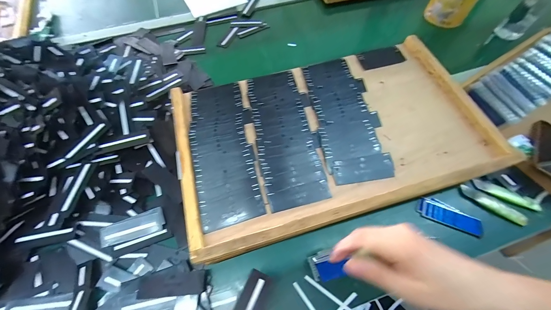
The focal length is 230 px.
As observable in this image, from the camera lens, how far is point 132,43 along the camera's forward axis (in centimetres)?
59.9

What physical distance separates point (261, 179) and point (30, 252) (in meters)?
0.38

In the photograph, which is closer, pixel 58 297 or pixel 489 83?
pixel 58 297

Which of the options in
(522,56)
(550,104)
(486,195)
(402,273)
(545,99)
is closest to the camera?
(402,273)

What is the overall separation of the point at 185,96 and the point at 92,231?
274 millimetres

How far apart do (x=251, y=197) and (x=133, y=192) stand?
21.3 cm

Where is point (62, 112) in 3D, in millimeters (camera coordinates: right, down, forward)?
(-370, -73, 406)

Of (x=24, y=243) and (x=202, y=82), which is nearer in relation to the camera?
(x=24, y=243)

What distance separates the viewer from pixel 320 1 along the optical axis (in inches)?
28.72

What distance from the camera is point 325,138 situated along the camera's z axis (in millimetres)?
385

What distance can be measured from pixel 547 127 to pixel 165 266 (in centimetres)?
77.1

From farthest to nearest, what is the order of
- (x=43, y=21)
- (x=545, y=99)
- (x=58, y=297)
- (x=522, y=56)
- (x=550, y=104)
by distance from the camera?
(x=550, y=104) → (x=43, y=21) → (x=522, y=56) → (x=545, y=99) → (x=58, y=297)

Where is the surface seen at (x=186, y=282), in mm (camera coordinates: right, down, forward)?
(-127, 182, 334)

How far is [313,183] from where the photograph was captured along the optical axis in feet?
1.16

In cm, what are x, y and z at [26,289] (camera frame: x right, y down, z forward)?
(-36.4, 19.6, 34.2)

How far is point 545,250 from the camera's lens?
45.44 inches

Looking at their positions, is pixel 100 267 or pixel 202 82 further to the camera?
pixel 202 82

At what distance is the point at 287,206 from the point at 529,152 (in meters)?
0.46

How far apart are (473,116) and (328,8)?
1.819ft

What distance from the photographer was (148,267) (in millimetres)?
360

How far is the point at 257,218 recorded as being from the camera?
334mm

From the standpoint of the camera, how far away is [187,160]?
360 millimetres

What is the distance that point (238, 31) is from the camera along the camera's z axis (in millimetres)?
631
